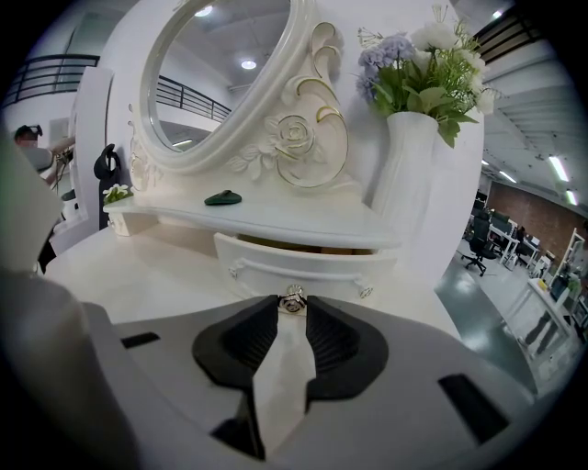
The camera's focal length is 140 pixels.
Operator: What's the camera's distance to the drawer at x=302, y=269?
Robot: Looks like 119 millimetres.
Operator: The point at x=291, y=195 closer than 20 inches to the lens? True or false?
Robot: true
